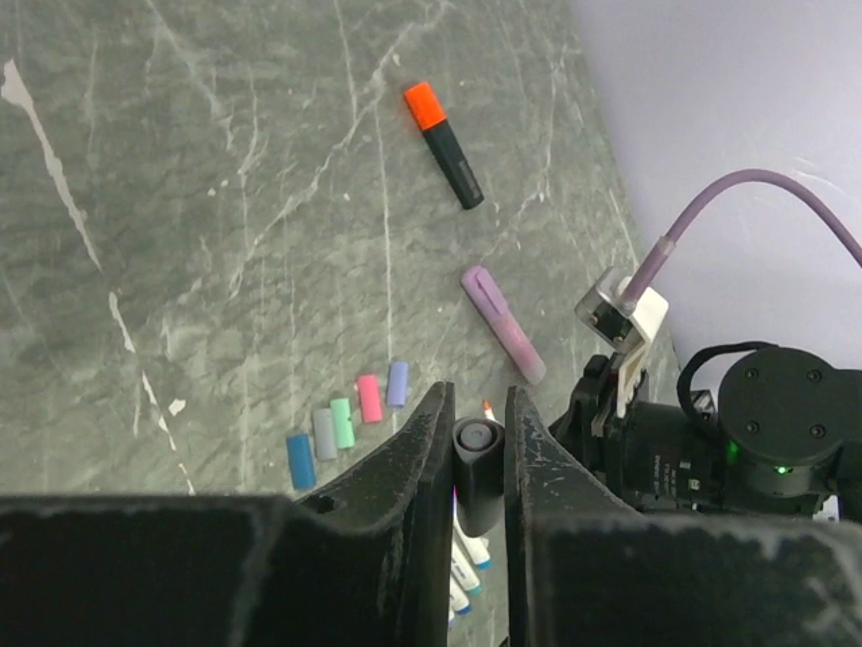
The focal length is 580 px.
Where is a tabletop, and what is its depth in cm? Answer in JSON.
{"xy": [143, 204], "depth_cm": 29.9}
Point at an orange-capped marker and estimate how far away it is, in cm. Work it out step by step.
Location: (443, 126)
Edge pixels: (415, 85), (472, 207)
Span in pixels = sqrt((472 - 415)^2 + (207 - 85)^2) = 135 px
Physical span ≈ 10.5 cm
Depth = focal length * physical span / span in pixels = 580 * 10.5 / 135 = 45.1 cm
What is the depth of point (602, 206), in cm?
68.9
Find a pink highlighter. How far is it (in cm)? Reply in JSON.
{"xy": [505, 321], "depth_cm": 48.6}
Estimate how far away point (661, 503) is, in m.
0.34
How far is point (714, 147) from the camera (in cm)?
72.3
